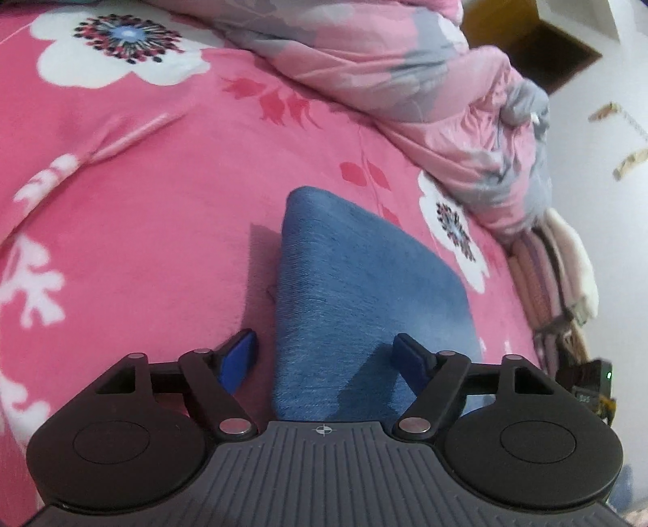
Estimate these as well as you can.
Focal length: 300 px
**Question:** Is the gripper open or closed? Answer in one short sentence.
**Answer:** The gripper is open.

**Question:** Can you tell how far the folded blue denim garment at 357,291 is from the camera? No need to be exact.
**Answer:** 6 inches, roughly.

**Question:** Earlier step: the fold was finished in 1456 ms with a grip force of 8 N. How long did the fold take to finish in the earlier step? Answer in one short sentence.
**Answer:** The fold took 1456 ms.

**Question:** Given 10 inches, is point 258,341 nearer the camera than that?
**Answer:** yes

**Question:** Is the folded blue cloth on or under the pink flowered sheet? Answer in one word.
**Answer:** On

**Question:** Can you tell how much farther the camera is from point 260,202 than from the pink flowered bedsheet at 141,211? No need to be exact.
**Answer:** Point 260,202 is farther by 3 inches.

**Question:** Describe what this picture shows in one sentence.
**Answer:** A black gripper with two fingers faces a folded blue denim-like cloth on a pink flowered bed sheet, with a rumpled pink and grey blanket and a stack of folded fabrics beyond it.

